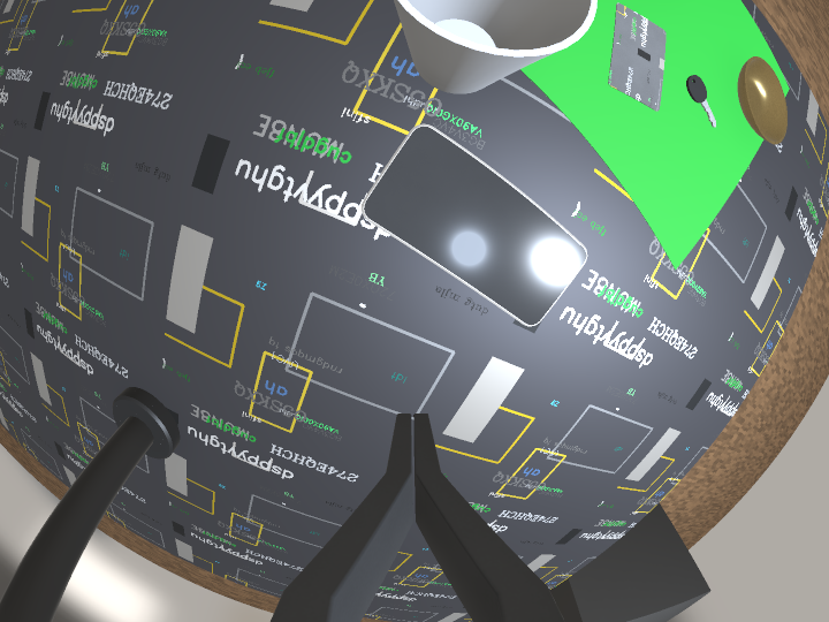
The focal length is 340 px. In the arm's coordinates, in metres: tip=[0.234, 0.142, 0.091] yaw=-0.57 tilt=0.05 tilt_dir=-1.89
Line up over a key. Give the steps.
Key: pixel (699, 95)
Going straight down, the gripper lands at: (408, 288)
Gap right in the image ~ 0.257 m
Gap up in the image ~ 0.185 m
Image right, in the arm's axes = (cos(yaw), sin(yaw)) = (cos(-0.57), sin(-0.57)) = (0.842, -0.540)
Image up, in the arm's axes = (-sin(yaw), cos(yaw)) = (0.540, 0.842)
Move = gap right * image right + gap up * image up = 0.257 * (0.842, -0.540) + 0.185 * (0.540, 0.842) = (0.316, 0.017) m
Goal = tip + move = (0.234, 0.142) + (0.316, 0.017) = (0.550, 0.159) m
Distance to move = sqrt(0.316**2 + 0.017**2) = 0.316 m
Lined up before the move (within 0.02 m)? 0.316 >= 0.02, so no
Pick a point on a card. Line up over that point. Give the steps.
Card: pixel (637, 58)
Going straight down, the gripper lands at: (408, 288)
Gap right in the image ~ 0.184 m
Gap up in the image ~ 0.197 m
Image right, in the arm's axes = (cos(yaw), sin(yaw)) = (cos(-0.57), sin(-0.57)) = (0.842, -0.540)
Image up, in the arm's axes = (-sin(yaw), cos(yaw)) = (0.540, 0.842)
Move = gap right * image right + gap up * image up = 0.184 * (0.842, -0.540) + 0.197 * (0.540, 0.842) = (0.261, 0.067) m
Goal = tip + move = (0.234, 0.142) + (0.261, 0.067) = (0.495, 0.209) m
Distance to move = sqrt(0.261**2 + 0.067**2) = 0.269 m
Lined up before the move (within 0.02 m)? 0.269 >= 0.02, so no
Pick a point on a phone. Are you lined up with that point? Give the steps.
Phone: pixel (474, 225)
Going straight down, the gripper lands at: (408, 288)
Gap right in the image ~ 0.046 m
Gap up in the image ~ 0.047 m
Image right, in the arm's axes = (cos(yaw), sin(yaw)) = (cos(-0.57), sin(-0.57)) = (0.842, -0.540)
Image up, in the arm's axes = (-sin(yaw), cos(yaw)) = (0.540, 0.842)
Move = gap right * image right + gap up * image up = 0.046 * (0.842, -0.540) + 0.047 * (0.540, 0.842) = (0.064, 0.015) m
Goal = tip + move = (0.234, 0.142) + (0.064, 0.015) = (0.298, 0.157) m
Distance to move = sqrt(0.064**2 + 0.015**2) = 0.066 m
Lined up (within 0.02 m)? 0.066 >= 0.02, so no
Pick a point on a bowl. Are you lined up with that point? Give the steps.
Bowl: pixel (745, 110)
Going straight down, the gripper lands at: (408, 288)
Gap right in the image ~ 0.313 m
Gap up in the image ~ 0.186 m
Image right, in the arm's axes = (cos(yaw), sin(yaw)) = (cos(-0.57), sin(-0.57)) = (0.842, -0.540)
Image up, in the arm's axes = (-sin(yaw), cos(yaw)) = (0.540, 0.842)
Move = gap right * image right + gap up * image up = 0.313 * (0.842, -0.540) + 0.186 * (0.540, 0.842) = (0.364, -0.012) m
Goal = tip + move = (0.234, 0.142) + (0.364, -0.012) = (0.598, 0.130) m
Distance to move = sqrt(0.364**2 + (-0.012)**2) = 0.364 m
Lined up (within 0.02 m)? 0.364 >= 0.02, so no
